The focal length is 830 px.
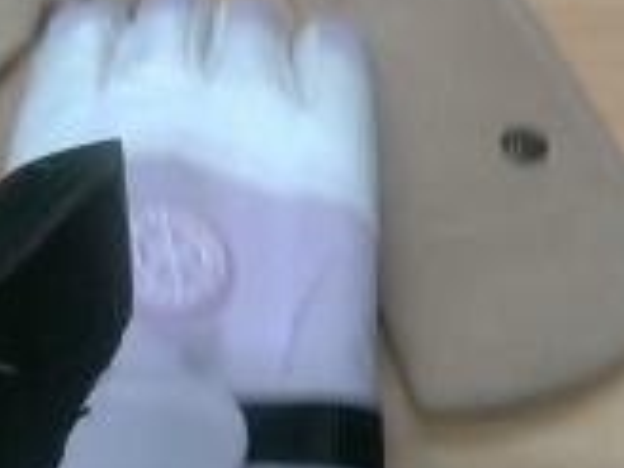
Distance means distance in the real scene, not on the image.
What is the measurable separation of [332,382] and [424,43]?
14.1 cm

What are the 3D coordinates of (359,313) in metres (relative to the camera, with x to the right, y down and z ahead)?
(0.011, 0.018, 0.191)

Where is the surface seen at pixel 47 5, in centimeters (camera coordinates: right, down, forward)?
(-9.7, -8.4, 30.4)

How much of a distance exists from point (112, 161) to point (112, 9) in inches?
8.16

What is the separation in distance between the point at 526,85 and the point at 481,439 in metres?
0.12

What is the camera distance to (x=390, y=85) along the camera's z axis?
26.6cm

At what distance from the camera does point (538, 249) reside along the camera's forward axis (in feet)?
0.74

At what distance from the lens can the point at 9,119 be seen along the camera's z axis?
0.28m

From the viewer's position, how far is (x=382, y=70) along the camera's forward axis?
0.27 m

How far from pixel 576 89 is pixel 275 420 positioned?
0.15m

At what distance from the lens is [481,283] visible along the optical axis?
0.720 feet

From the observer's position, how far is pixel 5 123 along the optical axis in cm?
28.0

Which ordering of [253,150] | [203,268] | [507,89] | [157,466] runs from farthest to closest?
[507,89] > [253,150] > [203,268] > [157,466]

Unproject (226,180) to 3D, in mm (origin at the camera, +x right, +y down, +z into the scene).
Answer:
(-22, -14, 217)

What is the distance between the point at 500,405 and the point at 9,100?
7.46 inches

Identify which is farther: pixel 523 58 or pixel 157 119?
pixel 523 58

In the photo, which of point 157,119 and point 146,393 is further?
point 157,119

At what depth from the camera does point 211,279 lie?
19.9cm

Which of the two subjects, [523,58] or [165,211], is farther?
[523,58]

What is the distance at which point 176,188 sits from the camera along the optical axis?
210 mm

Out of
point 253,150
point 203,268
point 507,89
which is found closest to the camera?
point 203,268

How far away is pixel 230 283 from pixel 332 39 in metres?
0.10

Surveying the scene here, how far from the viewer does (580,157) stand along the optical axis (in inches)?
9.54
